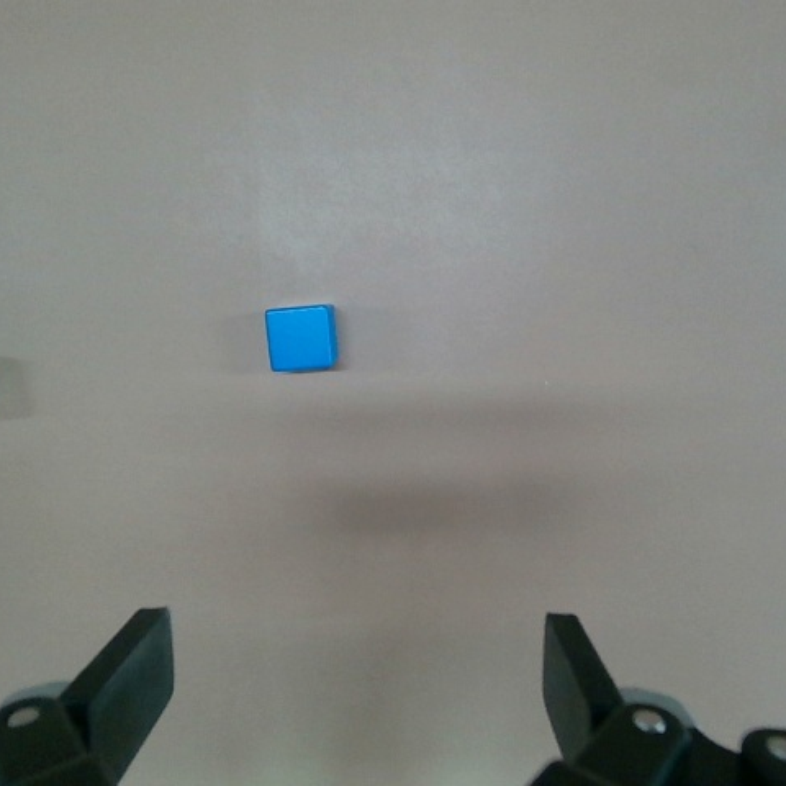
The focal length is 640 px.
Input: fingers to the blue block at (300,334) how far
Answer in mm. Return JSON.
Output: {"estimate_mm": 363}
